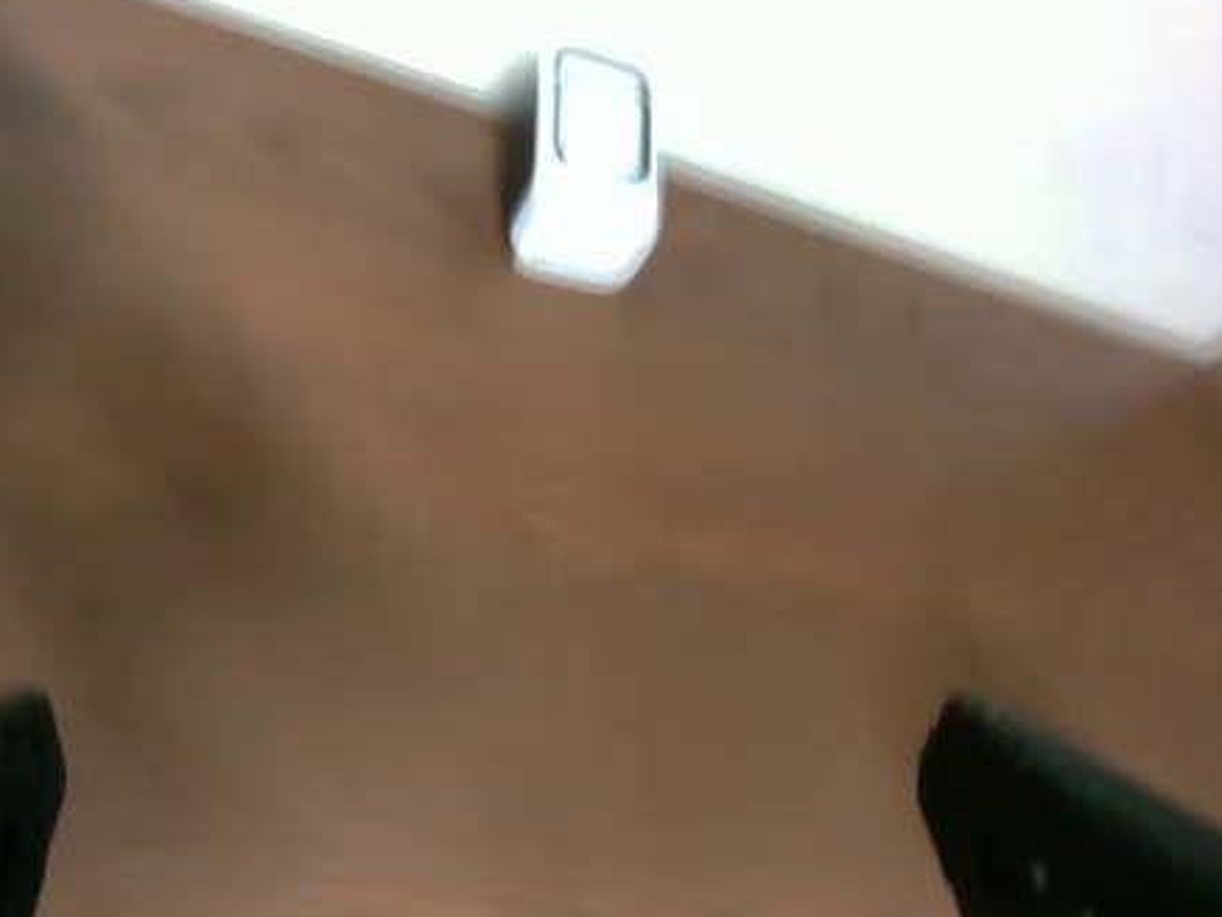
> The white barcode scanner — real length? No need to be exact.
6 inches
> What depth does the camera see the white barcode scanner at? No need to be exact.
22 inches
